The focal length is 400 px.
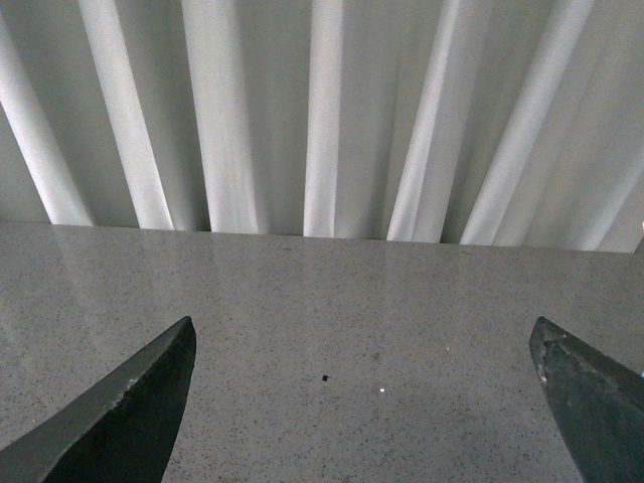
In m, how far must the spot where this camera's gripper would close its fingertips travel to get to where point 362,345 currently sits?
0.373

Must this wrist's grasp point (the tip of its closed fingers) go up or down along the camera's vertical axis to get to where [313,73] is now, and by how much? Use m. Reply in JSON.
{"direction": "up", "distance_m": 0.244}

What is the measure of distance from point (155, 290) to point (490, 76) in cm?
53.1

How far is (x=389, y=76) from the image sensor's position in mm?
543

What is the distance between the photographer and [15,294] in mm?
525

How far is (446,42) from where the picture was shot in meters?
0.475

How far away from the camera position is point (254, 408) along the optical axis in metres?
0.387

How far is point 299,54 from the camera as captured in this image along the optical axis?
20.89 inches

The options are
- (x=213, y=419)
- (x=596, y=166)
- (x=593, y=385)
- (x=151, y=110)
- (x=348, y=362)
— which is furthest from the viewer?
(x=596, y=166)

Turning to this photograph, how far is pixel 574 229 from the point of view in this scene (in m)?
0.657

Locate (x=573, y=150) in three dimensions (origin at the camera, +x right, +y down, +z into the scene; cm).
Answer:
(36.5, -14.1, 57.9)

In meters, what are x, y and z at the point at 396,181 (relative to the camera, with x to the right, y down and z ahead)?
(0.117, -0.103, 0.628)

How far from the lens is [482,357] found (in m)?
0.452

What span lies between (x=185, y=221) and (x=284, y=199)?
0.171 metres

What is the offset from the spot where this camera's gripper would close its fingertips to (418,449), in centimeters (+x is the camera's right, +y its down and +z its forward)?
(7.7, 15.9, 25.4)

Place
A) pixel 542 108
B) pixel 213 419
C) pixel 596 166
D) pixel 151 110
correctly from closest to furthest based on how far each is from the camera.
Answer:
1. pixel 213 419
2. pixel 542 108
3. pixel 151 110
4. pixel 596 166

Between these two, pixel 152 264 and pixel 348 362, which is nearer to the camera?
pixel 348 362

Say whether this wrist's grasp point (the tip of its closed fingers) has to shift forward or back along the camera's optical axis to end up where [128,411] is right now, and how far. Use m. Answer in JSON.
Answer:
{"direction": "back", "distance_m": 0.032}

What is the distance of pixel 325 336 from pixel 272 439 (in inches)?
5.51

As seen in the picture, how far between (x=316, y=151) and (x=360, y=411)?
1.159ft

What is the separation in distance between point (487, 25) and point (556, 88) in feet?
0.395

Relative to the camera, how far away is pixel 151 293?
1.747 feet

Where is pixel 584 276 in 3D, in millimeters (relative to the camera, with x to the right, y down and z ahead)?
(394, 43, 598)

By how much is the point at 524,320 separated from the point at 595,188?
265mm

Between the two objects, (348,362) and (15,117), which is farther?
(15,117)

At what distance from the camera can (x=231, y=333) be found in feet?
1.544

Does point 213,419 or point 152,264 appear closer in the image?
point 213,419
